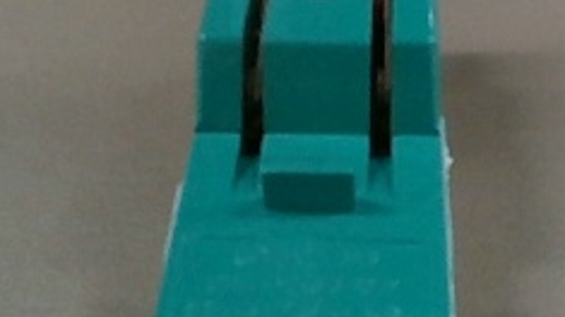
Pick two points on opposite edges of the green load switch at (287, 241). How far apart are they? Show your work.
Actual size: about 4.3 cm
Endpoints: (169, 241), (450, 241)
Size in the image = 450 - 169 = 281 px
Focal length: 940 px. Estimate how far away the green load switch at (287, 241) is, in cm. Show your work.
Distance from the camera = focal length * actual size / size in the image = 940 * 4.3 / 281 = 14.4 cm
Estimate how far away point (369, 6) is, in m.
0.163
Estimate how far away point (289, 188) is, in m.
0.146
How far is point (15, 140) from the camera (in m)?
0.203
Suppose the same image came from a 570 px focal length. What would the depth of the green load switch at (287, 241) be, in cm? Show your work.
Distance from the camera = focal length * actual size / size in the image = 570 * 4.3 / 281 = 8.7 cm
